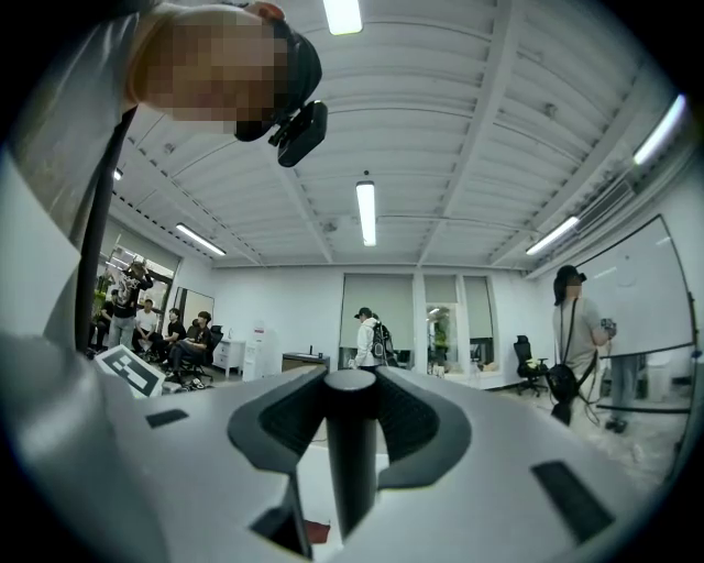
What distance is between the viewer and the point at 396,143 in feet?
4.23

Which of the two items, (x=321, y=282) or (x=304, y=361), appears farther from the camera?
(x=321, y=282)

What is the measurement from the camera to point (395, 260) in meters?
3.34

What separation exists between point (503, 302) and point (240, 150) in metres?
5.12

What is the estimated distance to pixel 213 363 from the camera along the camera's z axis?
278.9cm

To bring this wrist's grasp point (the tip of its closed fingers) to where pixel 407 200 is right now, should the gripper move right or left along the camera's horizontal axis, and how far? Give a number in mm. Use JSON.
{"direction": "right", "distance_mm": 726}

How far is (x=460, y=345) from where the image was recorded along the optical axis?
9.640 ft

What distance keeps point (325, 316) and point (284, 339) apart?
1016 mm

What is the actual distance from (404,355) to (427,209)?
2.63m

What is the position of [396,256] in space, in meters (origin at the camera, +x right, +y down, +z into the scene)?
(0.900, -0.571, 3.352)

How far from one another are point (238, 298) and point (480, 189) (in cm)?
517.9

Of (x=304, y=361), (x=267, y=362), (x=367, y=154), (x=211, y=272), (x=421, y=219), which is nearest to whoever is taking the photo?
(x=367, y=154)

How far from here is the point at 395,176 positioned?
1.67 m

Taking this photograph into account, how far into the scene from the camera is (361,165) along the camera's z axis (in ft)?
5.14

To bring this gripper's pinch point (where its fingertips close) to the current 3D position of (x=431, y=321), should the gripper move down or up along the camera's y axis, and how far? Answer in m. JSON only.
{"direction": "down", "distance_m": 0.711}

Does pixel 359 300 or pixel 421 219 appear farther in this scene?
pixel 359 300

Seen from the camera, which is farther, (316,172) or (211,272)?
(211,272)

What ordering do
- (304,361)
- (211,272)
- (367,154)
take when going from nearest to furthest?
(367,154) < (304,361) < (211,272)

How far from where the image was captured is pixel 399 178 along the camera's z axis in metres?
1.69

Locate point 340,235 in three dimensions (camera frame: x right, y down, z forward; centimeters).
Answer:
(-22.4, -86.2, 288.4)

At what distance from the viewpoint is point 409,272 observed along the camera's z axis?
3.45 meters

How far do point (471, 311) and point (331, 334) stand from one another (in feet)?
9.80

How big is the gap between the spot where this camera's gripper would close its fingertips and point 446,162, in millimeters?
2105

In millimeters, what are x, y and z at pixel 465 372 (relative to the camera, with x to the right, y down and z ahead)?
(2206, 1721, 2670)

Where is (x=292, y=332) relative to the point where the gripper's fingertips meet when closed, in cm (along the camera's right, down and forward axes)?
(-127.6, 96.6, 321.2)

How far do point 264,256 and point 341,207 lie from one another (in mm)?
2576

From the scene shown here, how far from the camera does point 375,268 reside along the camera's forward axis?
357.0 centimetres
